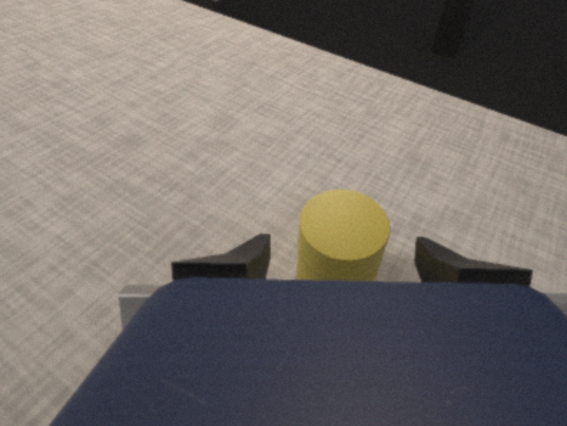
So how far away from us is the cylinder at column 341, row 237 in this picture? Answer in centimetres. 19.1 cm
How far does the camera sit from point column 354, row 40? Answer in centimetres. 240.4 cm
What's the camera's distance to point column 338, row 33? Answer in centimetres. 246.9 cm
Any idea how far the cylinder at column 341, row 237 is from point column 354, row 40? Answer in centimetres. 253.0 cm
